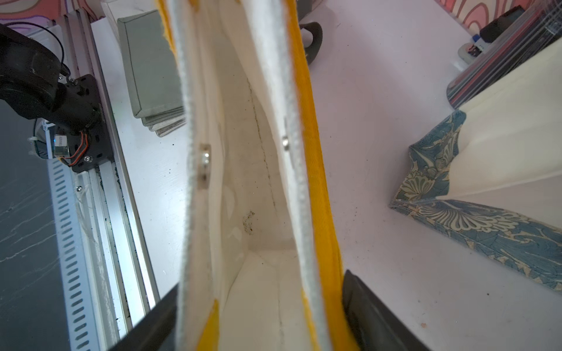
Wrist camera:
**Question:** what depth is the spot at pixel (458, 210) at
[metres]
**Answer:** 0.252m

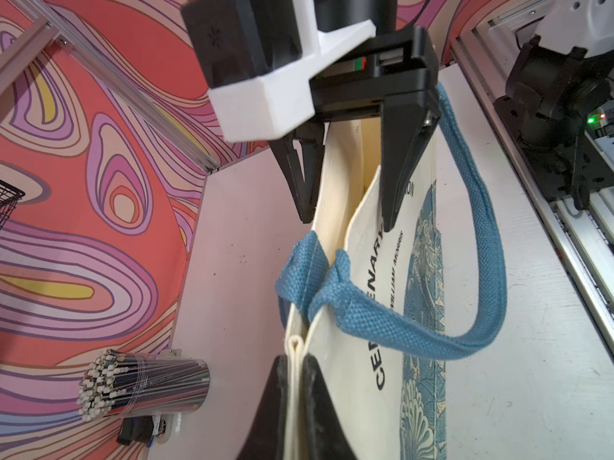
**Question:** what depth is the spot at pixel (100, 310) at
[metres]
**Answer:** 0.498m

